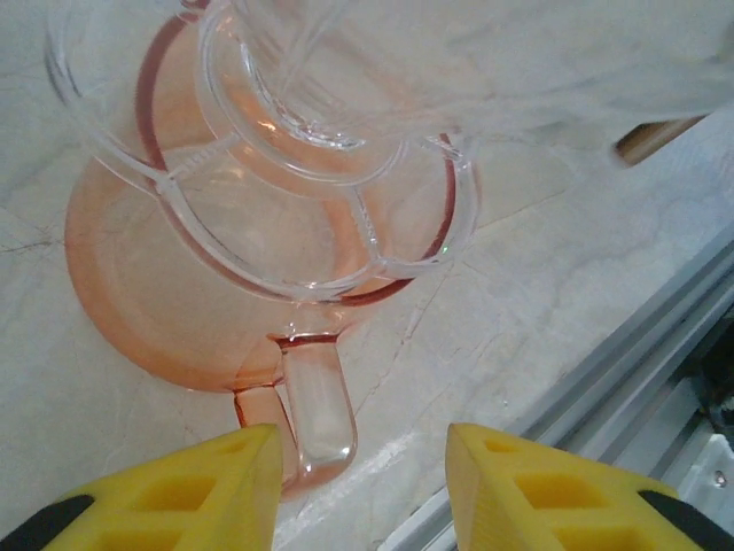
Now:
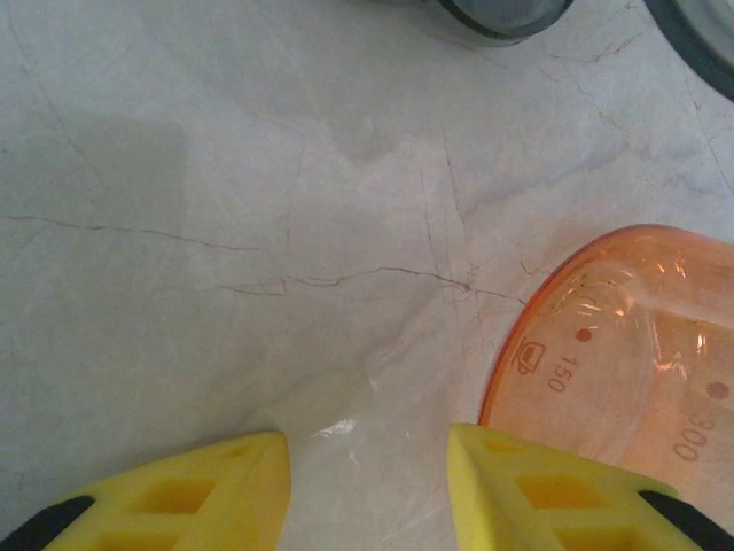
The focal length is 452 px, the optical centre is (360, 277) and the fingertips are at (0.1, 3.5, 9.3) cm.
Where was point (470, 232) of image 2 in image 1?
[18, 211]
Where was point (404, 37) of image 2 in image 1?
out of view
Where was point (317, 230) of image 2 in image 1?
out of view
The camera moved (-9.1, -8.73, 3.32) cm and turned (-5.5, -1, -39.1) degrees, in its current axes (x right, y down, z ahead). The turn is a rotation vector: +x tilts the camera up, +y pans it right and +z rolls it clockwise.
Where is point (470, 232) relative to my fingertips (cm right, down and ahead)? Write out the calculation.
Match in image 1: (18, 211)
Lens distortion: small
With the camera's turn undone = (18, 211) rotated by (5.5, 1, 39.1) degrees = (151, -36)
Disparity in x = 151 - 470 = -319 px
Pixels from centre = 151 - 360 = -209 px
Depth = (focal length * move right - pixels from centre * move ahead) / disparity = (452 * (-9.1) - (-209) * 3.32) / (-319) = (-4113.2 - (-693.88)) / (-319) = -3419.32 / (-319) = 10.7 cm
Right of the camera = (x - centre x) * depth / focal length = (470 - 360) * 10.7 / 452 = 2.6 cm
Down from the camera = (y - centre y) * depth / focal length = (232 - 277) * 10.7 / 452 = -1.1 cm
From the fingertips = (right, down, depth) - fingertips = (2.6, -1.1, 10.7) - (0.1, 3.5, 9.3) = (2.5, -4.6, 1.4) cm
Between the fingers? no
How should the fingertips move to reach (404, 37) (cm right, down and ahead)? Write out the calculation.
Match in image 1: out of view, so can't triangulate
Depth: about 8.8 cm
Right of the camera = (x - centre x) * depth / focal length = (404 - 360) * 8.8 / 452 = 0.9 cm
Down from the camera = (y - centre y) * depth / focal length = (37 - 277) * 8.8 / 452 = -4.7 cm
From the fingertips = (right, down, depth) - fingertips = (0.9, -4.7, 8.8) - (0.1, 3.5, 9.3) = (0.8, -8.2, -0.5) cm
Between the fingers? no
